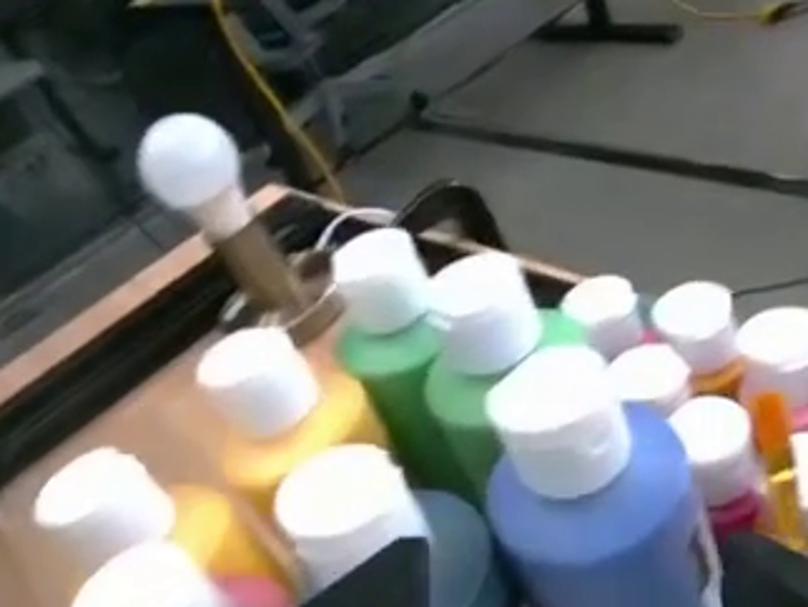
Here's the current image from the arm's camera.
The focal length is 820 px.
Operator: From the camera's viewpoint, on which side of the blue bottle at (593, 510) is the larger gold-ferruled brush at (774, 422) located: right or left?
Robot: right
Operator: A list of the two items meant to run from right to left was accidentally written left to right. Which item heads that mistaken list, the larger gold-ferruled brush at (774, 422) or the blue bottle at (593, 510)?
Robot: the blue bottle
